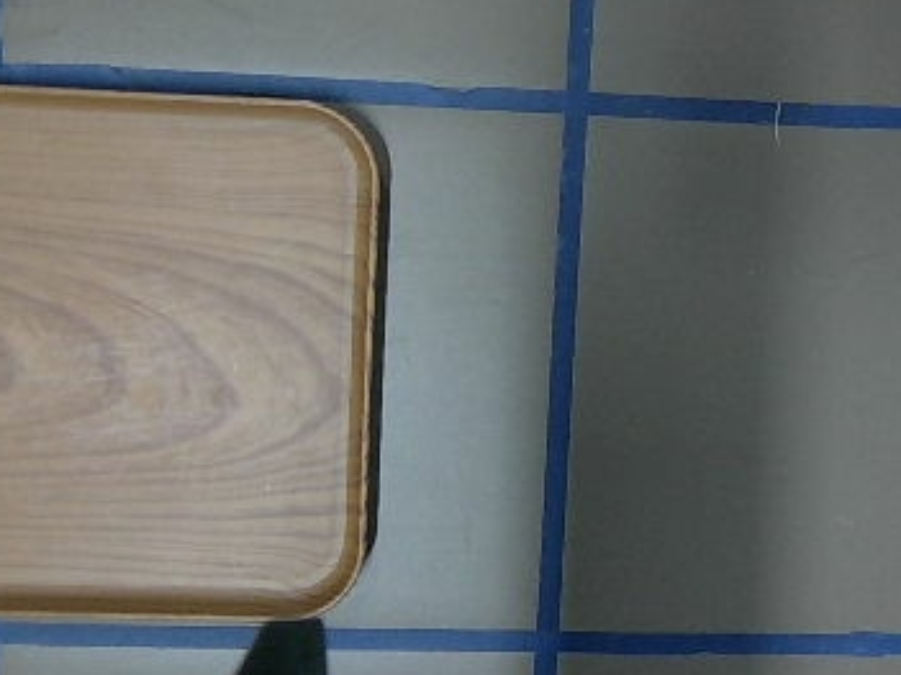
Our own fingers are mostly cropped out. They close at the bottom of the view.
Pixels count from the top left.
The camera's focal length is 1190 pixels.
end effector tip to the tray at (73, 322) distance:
41.2 cm
